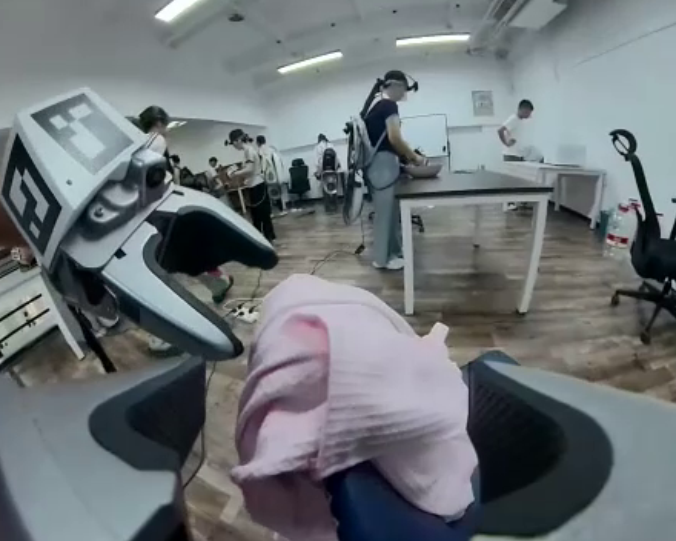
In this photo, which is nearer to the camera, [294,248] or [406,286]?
[406,286]

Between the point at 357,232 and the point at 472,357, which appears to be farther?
the point at 357,232

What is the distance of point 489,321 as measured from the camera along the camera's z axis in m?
1.195

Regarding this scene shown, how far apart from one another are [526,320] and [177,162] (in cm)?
550.0

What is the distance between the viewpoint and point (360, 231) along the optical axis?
9.692ft

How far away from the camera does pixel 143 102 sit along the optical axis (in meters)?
2.079

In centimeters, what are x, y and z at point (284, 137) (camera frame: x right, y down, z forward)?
(-124.2, -311.0, 484.6)

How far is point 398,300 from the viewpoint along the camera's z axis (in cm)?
153.2

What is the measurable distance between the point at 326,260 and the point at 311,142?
376.7 centimetres

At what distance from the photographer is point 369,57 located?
3565 millimetres

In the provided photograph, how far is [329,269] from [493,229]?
6.472 feet

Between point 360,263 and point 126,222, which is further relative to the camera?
point 360,263

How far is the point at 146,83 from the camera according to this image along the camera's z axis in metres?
2.019

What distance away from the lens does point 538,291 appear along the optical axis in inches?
51.89

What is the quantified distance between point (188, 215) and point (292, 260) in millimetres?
2228

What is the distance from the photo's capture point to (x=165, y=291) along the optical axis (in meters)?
0.113

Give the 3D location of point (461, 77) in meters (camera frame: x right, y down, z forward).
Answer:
(2.463, -3.703, 3.347)
